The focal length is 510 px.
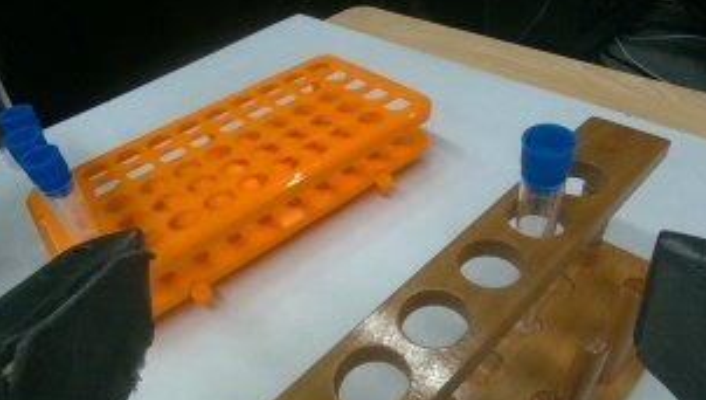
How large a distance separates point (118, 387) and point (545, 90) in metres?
0.456

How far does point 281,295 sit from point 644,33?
78.71 inches

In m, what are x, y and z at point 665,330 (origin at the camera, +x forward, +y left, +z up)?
(0.080, -0.049, -0.021)

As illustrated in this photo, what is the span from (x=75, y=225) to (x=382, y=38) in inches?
17.13

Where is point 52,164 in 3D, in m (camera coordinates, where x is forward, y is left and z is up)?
(0.207, 0.124, 0.014)

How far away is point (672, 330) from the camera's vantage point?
0.079m

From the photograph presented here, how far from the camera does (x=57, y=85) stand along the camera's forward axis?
39.30 inches

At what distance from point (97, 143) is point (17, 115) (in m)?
0.223

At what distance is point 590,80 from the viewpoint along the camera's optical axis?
464mm

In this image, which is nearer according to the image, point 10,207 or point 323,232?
point 323,232

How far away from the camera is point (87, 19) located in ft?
3.315

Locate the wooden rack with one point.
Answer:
(454,328)

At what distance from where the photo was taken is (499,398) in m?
0.211

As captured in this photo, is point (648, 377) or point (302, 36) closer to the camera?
point (648, 377)

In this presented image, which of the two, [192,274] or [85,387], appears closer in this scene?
[85,387]

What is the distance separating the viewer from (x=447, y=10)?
1.580m

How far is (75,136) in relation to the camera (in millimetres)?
462

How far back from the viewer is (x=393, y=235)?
31.5cm
